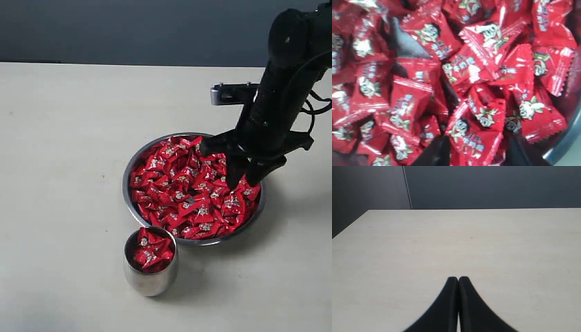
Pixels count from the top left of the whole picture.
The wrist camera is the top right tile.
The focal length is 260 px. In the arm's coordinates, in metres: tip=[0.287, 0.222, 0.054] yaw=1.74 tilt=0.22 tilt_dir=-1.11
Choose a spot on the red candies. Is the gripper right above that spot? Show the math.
Red candies: pixel (471, 47)
Spot straight below the gripper: (493, 108)
Error right in the image: about -0.016 m
Error up in the image: about 0.034 m
Image right, in the arm's axes = (cos(yaw), sin(yaw)) = (cos(1.74), sin(1.74)) = (-0.168, 0.986)
Image up, in the arm's axes = (-sin(yaw), cos(yaw)) = (-0.986, -0.168)
Move = error right * image right + error up * image up = -0.016 * (-0.168, 0.986) + 0.034 * (-0.986, -0.168) = (-0.031, -0.021) m
New position = tip + move = (0.287, 0.222) + (-0.031, -0.021) = (0.256, 0.201) m
Length of the move = sqrt((-0.031)^2 + (-0.021)^2) = 0.037 m
Lined up (within 0.02 m)? 0.037 >= 0.02, so no
